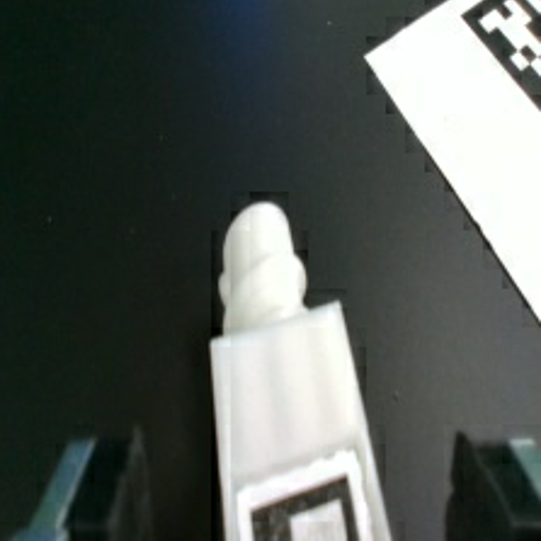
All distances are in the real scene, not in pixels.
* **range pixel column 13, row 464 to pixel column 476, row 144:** 17.2 cm
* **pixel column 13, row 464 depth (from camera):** 10.8 cm
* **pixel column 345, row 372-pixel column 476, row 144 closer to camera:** pixel column 345, row 372
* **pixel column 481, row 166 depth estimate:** 14.9 cm
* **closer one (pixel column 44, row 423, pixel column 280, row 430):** pixel column 280, row 430
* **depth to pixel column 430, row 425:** 11.2 cm
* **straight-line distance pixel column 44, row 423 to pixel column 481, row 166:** 15.9 cm
